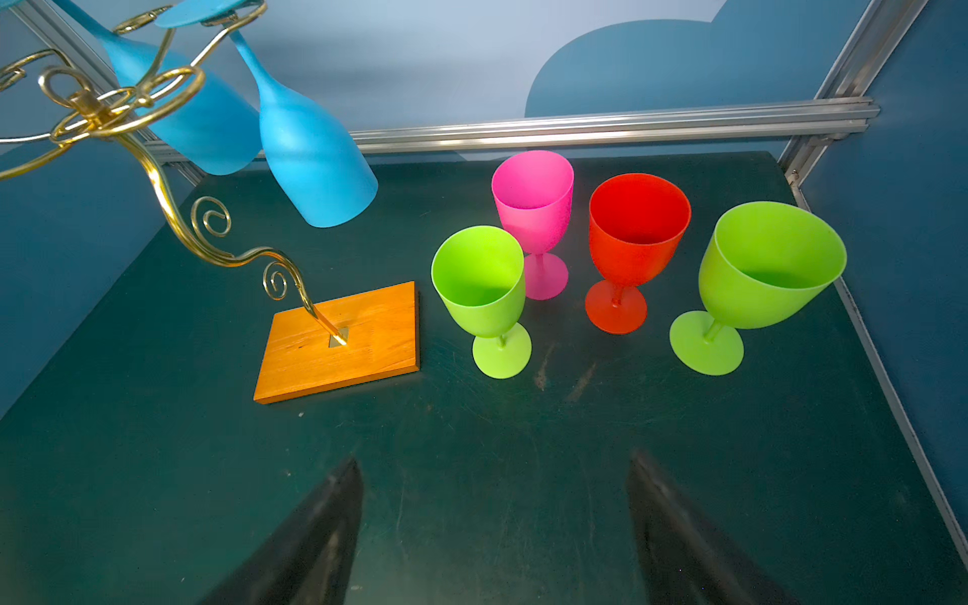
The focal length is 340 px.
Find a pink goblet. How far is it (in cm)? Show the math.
Location: (532, 183)
Opposite edges: (501, 222), (566, 226)
Apparent span = √((566 − 501)² + (226 − 222)²) = 65 px
True span ≈ 6.8 cm
Depth = focal length × true span / apparent span = 340 × 6.8 / 65 = 35.6 cm
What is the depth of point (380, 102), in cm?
60.2
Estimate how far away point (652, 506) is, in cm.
8.1
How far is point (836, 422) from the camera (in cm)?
33.1
